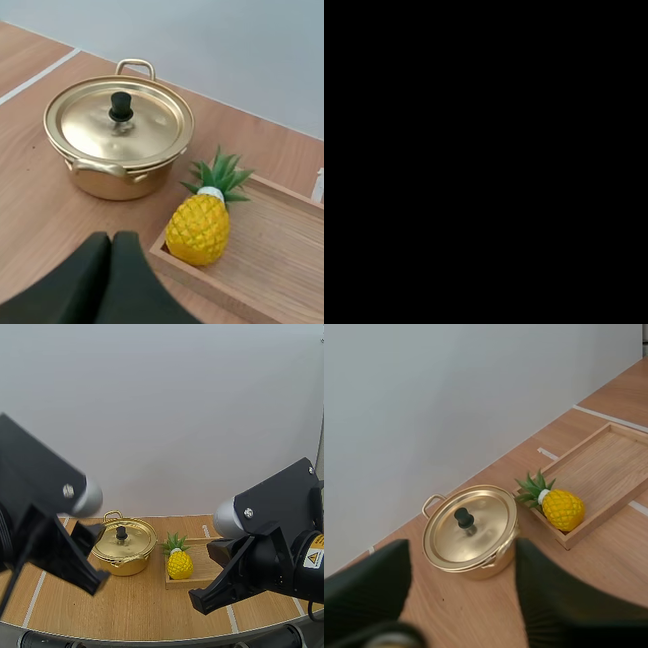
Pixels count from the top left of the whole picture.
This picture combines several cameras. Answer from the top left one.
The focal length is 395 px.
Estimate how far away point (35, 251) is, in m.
0.40
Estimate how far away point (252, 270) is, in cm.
39.0
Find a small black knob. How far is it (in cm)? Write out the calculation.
Pixel: (122, 107)
Endpoints: (120, 92), (120, 122)
Size in the image = 122 - 92 = 30 px
Actual size ≈ 3.4 cm
Distance = focal length * actual size / size in the image = 395 * 3.4 / 30 = 44.8 cm
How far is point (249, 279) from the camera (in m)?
0.38
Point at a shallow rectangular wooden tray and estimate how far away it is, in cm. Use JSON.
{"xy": [318, 275], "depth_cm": 39.1}
